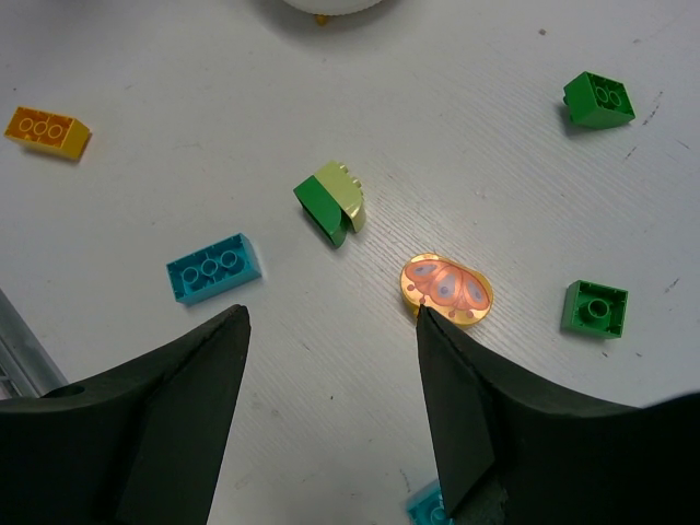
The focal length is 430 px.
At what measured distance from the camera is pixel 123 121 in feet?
1.293

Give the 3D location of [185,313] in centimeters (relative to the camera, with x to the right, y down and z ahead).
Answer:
(-13.2, 3.5, 34.1)

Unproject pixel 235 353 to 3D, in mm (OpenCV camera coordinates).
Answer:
(-37, 27, 137)

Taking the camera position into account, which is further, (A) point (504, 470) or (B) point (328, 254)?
(B) point (328, 254)

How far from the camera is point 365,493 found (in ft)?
0.958

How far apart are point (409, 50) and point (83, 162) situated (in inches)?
12.25

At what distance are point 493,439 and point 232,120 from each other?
36.8 cm

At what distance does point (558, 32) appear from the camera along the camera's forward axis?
0.356m

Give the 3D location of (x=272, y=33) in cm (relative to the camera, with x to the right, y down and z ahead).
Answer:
(-7.2, -21.9, 39.5)

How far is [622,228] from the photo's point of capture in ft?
1.020

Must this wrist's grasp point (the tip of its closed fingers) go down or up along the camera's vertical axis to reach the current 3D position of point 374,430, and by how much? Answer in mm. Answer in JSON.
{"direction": "down", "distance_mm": 97}

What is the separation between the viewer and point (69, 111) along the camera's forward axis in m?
0.406

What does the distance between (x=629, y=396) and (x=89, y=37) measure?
1.861 feet

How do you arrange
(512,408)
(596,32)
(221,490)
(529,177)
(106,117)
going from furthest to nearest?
(106,117) → (596,32) → (529,177) → (221,490) → (512,408)

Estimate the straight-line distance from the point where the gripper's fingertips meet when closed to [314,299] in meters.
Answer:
0.181

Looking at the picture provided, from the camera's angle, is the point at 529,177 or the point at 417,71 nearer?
the point at 529,177

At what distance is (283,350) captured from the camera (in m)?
0.323

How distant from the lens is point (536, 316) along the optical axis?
0.304m

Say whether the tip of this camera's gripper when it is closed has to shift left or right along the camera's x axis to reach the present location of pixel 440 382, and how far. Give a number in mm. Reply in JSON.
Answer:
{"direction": "right", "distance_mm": 30}

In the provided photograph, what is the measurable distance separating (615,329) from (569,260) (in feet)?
0.191

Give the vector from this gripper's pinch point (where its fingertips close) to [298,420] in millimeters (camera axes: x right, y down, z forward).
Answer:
(-32, 93, 160)

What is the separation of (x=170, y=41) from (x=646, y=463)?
484mm

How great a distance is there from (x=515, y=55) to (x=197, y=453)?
15.00 inches

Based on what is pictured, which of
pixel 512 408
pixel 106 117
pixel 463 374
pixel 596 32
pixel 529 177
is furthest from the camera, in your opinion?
pixel 106 117

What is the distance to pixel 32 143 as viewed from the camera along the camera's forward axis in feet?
1.235

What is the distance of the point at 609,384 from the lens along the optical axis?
0.943 ft

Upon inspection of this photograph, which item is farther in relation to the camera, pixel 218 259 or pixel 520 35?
pixel 520 35
